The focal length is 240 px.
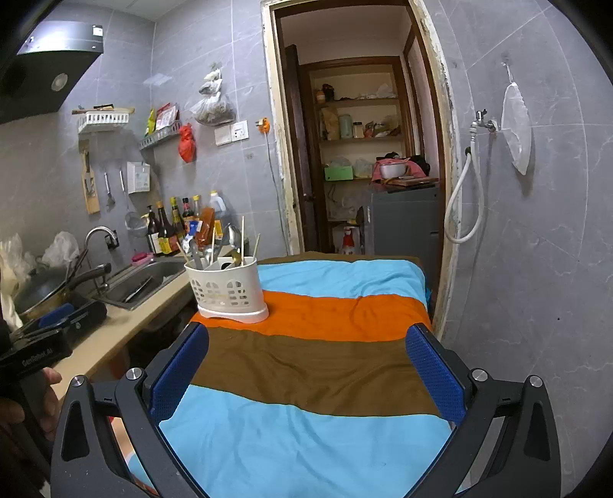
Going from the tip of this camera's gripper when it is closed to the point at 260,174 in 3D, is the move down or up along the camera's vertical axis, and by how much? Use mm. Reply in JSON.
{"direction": "up", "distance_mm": 395}

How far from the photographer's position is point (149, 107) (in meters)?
0.935

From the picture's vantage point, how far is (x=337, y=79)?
1805 mm

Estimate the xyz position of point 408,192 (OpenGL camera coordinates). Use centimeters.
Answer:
(58.9, 35.6, -119.8)

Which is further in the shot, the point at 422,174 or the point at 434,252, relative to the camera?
the point at 422,174

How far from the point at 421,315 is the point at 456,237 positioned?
62.9 cm

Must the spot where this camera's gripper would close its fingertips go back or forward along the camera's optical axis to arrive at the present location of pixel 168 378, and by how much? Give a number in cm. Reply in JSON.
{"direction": "back", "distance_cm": 6.2}

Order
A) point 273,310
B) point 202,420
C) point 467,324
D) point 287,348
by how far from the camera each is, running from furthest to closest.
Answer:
point 467,324 → point 273,310 → point 287,348 → point 202,420

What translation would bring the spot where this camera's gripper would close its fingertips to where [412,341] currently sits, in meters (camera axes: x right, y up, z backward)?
(0.052, -0.005, 0.028)

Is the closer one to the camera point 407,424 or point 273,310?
point 407,424

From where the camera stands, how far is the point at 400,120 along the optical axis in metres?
1.804

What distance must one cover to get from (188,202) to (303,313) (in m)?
0.907

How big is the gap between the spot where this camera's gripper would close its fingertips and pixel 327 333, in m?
0.318

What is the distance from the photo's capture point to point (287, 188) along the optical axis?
0.985 metres

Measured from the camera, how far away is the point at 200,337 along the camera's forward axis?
9.8 centimetres

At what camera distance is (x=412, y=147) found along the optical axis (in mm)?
1773

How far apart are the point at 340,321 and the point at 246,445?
11.72 inches

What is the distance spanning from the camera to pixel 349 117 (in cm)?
191.8

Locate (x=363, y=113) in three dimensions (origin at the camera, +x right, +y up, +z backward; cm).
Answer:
(56.8, 135.8, -189.4)

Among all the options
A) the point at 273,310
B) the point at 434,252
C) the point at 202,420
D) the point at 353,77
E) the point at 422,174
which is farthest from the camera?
the point at 353,77

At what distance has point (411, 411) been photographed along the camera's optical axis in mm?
233

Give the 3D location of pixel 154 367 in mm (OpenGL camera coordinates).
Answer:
(-56, -42, -69)

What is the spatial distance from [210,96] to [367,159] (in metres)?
1.617

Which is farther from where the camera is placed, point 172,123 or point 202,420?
point 172,123

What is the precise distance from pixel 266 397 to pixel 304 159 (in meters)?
1.519

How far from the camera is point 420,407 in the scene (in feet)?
0.775

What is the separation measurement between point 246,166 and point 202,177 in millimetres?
254
